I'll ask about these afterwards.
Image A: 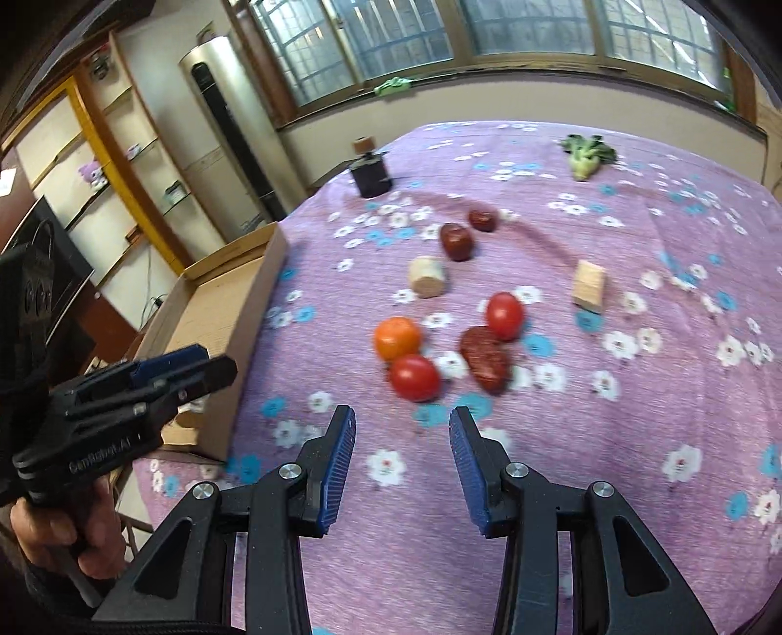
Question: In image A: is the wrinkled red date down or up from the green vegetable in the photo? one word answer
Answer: down

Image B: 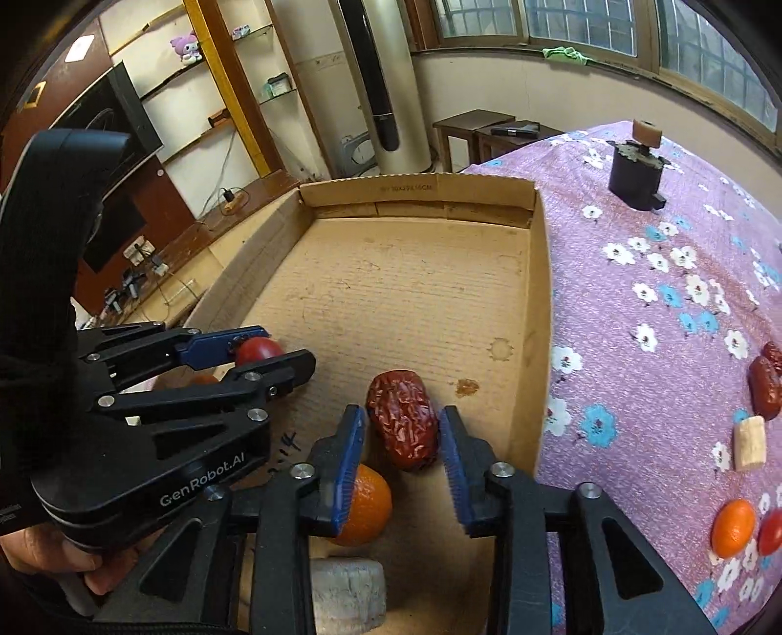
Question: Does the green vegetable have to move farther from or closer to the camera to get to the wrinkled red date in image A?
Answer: closer

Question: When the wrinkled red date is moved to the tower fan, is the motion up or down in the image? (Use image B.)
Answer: up

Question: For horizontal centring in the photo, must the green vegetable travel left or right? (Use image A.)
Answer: left

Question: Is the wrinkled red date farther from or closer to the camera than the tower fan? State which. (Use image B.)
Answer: closer

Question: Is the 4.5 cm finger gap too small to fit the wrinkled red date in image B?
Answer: no

